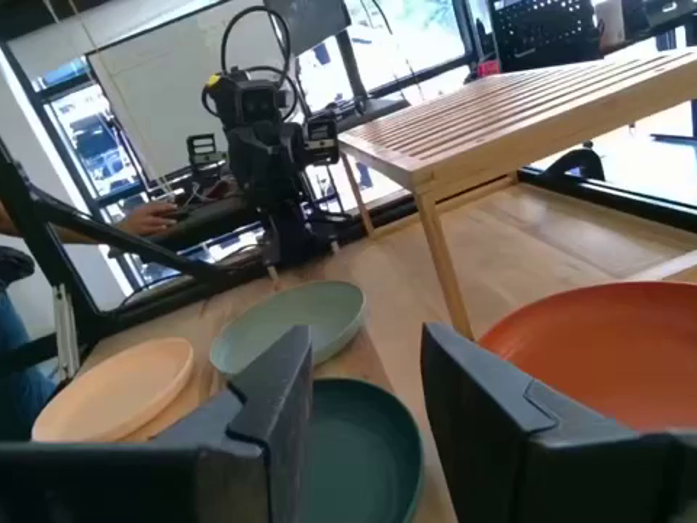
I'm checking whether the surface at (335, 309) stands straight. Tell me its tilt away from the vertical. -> 87 deg
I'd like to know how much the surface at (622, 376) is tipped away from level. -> 1 deg
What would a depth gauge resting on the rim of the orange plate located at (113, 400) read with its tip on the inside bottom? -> 18 millimeters
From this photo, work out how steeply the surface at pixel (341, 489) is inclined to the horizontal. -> 2 deg
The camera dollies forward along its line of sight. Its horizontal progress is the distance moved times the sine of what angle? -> 68 deg
